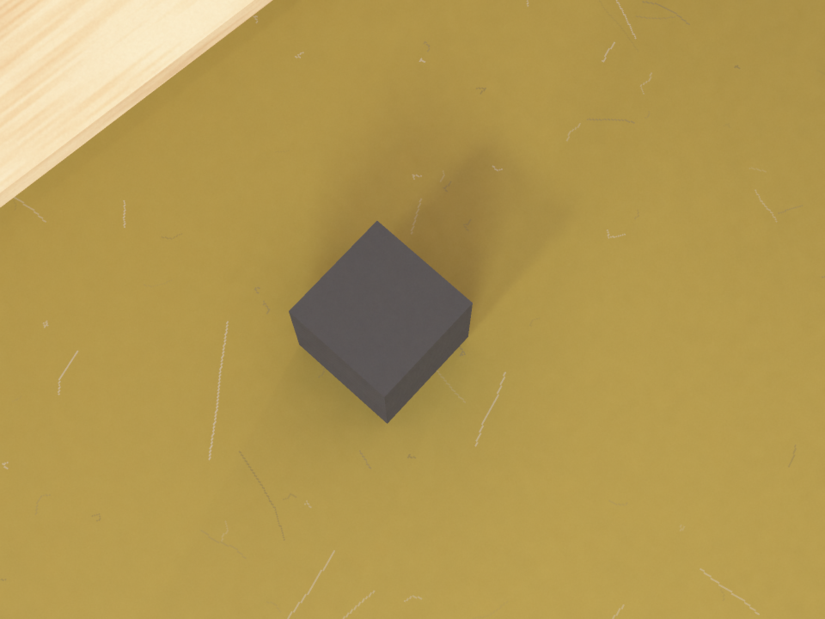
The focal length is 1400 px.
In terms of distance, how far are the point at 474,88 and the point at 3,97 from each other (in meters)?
0.110

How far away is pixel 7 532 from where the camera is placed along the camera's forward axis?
30.3 cm

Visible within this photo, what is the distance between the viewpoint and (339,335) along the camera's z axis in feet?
0.941

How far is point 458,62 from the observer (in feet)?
1.095

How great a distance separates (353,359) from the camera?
28.6 cm

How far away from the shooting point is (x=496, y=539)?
302 millimetres

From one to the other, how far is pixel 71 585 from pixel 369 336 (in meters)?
0.085

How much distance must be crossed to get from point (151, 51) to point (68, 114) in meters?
0.025

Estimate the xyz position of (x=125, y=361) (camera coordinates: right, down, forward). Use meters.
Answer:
(-0.064, 0.012, 0.313)

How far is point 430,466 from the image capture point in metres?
0.307

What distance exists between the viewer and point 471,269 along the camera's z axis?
12.57 inches

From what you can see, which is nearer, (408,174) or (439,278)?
(439,278)

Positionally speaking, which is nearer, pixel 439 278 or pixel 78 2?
pixel 439 278

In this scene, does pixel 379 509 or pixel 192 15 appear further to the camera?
pixel 192 15

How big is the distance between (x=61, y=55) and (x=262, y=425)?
100mm

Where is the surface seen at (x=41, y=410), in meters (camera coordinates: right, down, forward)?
(-0.082, 0.022, 0.310)

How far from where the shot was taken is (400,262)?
29.1 centimetres
